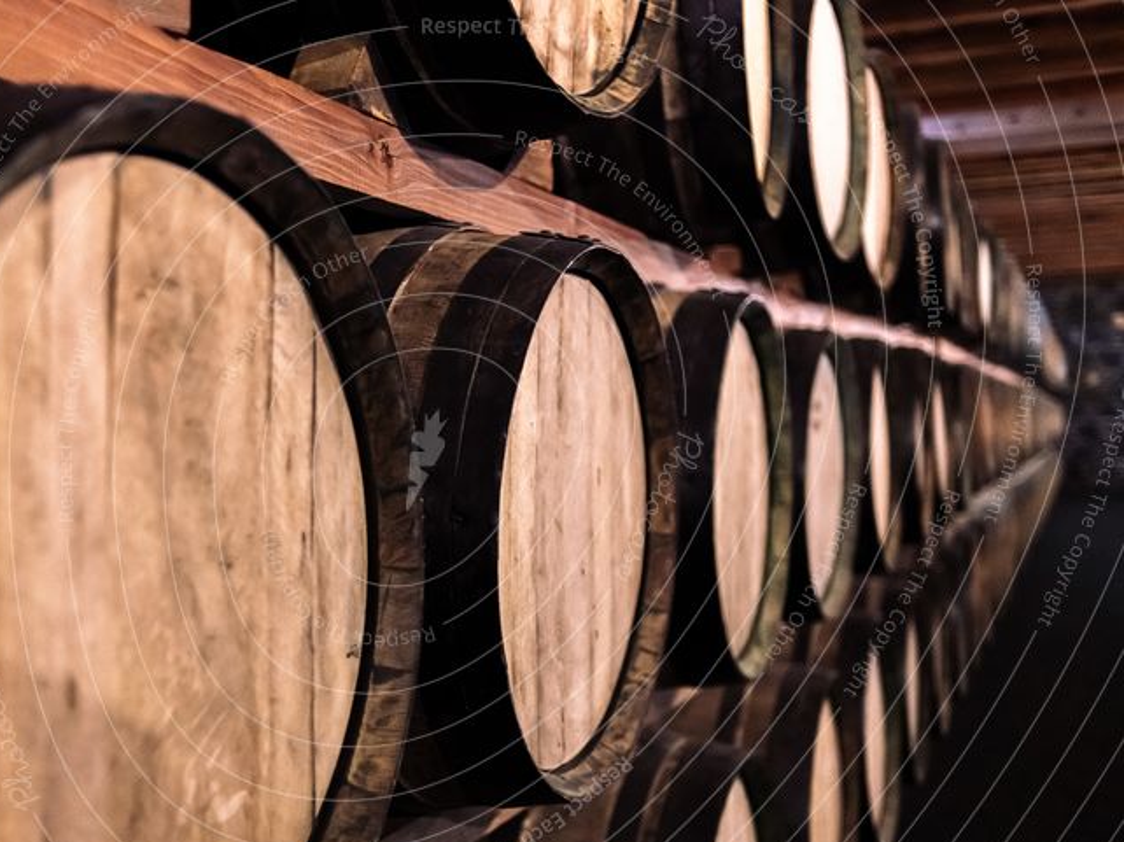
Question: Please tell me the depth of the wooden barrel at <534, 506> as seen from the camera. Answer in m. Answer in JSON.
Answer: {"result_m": 2.04}

